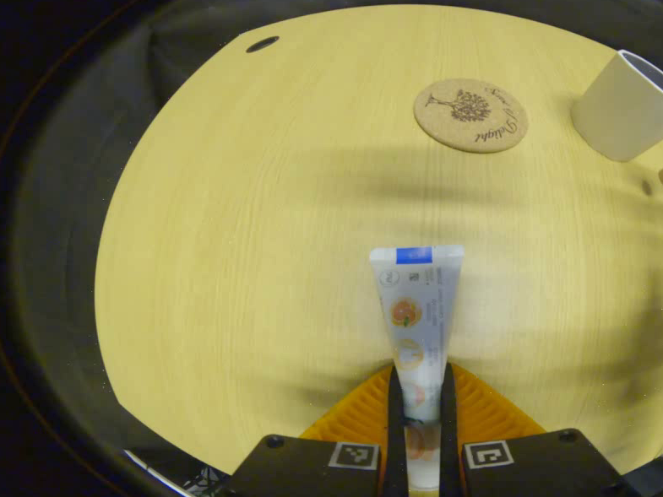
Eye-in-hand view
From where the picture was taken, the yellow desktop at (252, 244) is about 19.3 centimetres away.
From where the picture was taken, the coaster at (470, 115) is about 16.4 centimetres away.
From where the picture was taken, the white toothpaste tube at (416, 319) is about 10.1 centimetres away.
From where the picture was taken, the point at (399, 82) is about 19.5 centimetres away.
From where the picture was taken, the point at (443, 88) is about 17.9 centimetres away.
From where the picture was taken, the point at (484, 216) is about 14.8 centimetres away.
